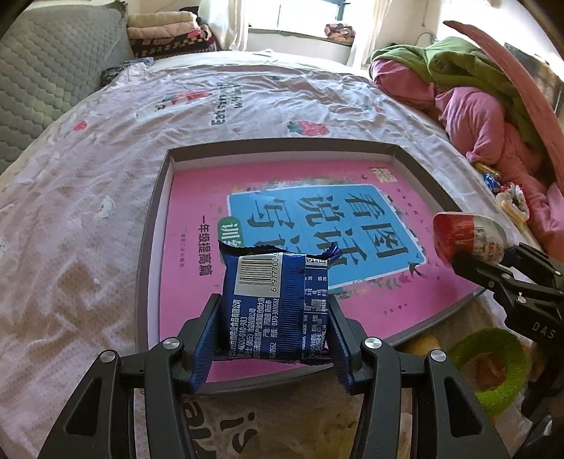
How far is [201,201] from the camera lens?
0.203 meters

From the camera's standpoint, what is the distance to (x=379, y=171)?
0.272m

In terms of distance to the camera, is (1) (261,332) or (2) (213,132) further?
(2) (213,132)

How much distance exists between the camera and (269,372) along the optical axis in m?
0.112

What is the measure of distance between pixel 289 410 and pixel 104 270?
168 mm

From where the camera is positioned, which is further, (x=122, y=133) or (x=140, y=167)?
(x=122, y=133)

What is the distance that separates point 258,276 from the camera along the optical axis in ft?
0.339

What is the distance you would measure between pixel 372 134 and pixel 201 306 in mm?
396

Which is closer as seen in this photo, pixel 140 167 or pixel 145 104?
pixel 140 167

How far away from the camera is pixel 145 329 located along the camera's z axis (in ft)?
0.338

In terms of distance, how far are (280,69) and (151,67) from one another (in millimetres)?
778

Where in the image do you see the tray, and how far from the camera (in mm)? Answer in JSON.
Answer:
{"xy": [151, 245], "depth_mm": 143}

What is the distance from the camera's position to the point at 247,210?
0.202m

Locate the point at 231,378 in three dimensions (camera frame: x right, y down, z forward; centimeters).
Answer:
(-2.8, 8.5, 10.7)

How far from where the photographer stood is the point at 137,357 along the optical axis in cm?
6.4

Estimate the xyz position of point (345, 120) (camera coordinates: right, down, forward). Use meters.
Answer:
(0.126, -0.215, 0.399)

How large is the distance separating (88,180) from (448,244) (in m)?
0.372

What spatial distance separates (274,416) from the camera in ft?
0.321

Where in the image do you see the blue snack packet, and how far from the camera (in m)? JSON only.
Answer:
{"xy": [274, 301], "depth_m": 0.098}
